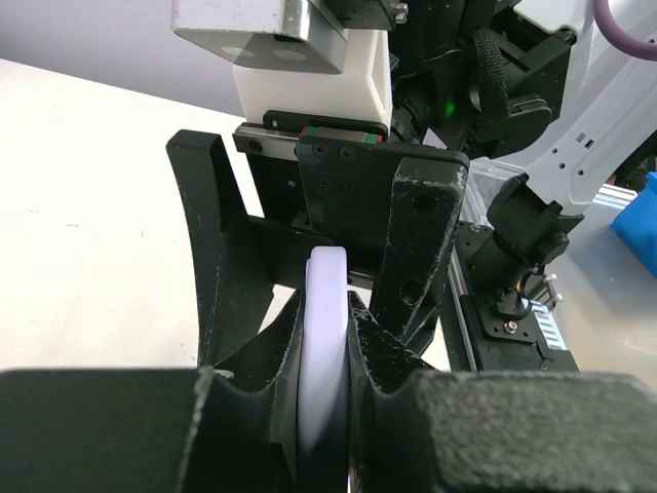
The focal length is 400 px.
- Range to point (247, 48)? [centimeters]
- Approximately 11.6cm.
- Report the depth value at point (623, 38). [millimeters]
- Approximately 223mm.
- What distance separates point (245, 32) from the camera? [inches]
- Approximately 4.1in.
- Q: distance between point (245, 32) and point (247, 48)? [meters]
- Approximately 0.014m.
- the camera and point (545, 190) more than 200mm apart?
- Yes.
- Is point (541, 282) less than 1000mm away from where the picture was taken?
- Yes.
